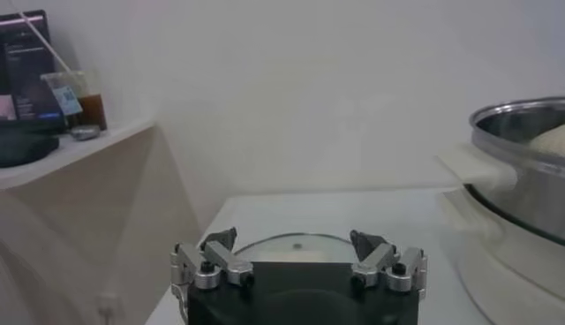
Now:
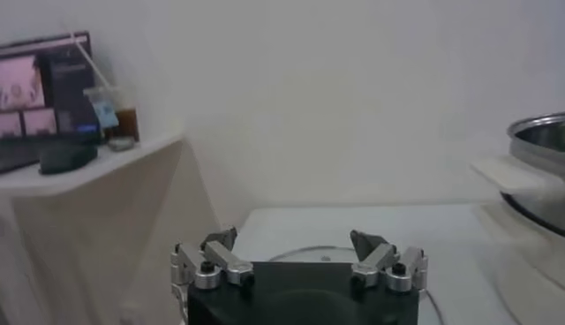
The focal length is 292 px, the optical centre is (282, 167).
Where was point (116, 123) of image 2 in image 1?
[79, 110]
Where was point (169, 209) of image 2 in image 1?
[144, 198]
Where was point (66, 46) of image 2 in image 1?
[19, 27]
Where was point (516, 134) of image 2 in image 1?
[477, 124]
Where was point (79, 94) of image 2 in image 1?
[36, 80]
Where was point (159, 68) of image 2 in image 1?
[125, 51]
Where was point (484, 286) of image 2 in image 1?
[446, 268]
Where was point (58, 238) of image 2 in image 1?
[27, 229]
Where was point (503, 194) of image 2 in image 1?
[465, 184]
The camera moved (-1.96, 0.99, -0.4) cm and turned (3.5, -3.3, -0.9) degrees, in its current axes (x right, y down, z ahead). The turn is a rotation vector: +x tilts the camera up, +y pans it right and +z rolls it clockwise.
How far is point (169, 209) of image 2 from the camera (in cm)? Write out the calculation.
Match in image 1: (144, 198)
Lens distortion: small
Corrected for the turn = (144, 198) rotated by (-3.5, 3.3, 0.9) degrees = (162, 213)
Disparity in x = 162 − 169 = -7 px, too small to triangulate
Depth by eye ≈ 79.8 cm
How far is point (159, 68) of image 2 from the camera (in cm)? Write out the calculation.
Match in image 1: (125, 51)
Lens distortion: small
Corrected for the turn = (125, 51) rotated by (-3.5, 3.3, 0.9) degrees = (151, 72)
Disparity in x = 151 − 159 = -8 px, too small to triangulate
Depth by eye ≈ 69.3 cm
